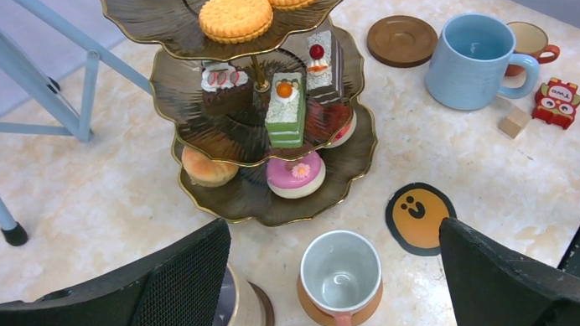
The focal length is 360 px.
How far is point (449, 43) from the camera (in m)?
0.490
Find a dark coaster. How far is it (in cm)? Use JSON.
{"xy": [418, 209], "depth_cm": 43.0}
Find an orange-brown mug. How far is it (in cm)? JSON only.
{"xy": [531, 38], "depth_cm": 49.5}
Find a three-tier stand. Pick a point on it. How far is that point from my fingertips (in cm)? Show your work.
Where the fingertips would meet: pixel (334, 227), depth ≈ 14.9 cm
Three-tier stand: pixel (220, 129), depth ≈ 34.0 cm
Ahead = object depth - fingertip depth = 34.0 - 14.9 = 19.1 cm
Right of the fingertips ≈ -10.7 cm
Down from the fingertips ≈ -6.7 cm
Distance = sqrt(ahead^2 + right^2 + down^2) = sqrt(19.1^2 + (-10.7)^2 + (-6.7)^2) = 22.9 cm
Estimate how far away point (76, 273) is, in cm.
40.3
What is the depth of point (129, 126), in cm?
50.4
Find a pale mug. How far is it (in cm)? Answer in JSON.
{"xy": [339, 270], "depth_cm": 37.6}
